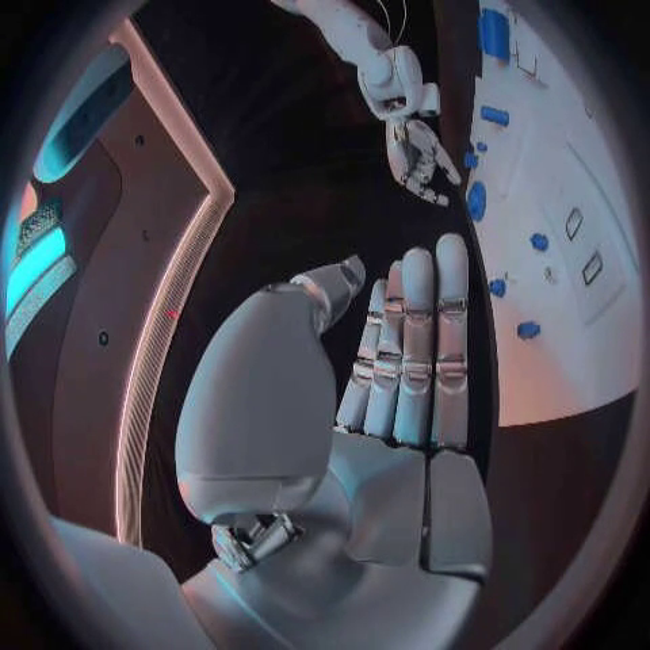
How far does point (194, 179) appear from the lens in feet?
3.261
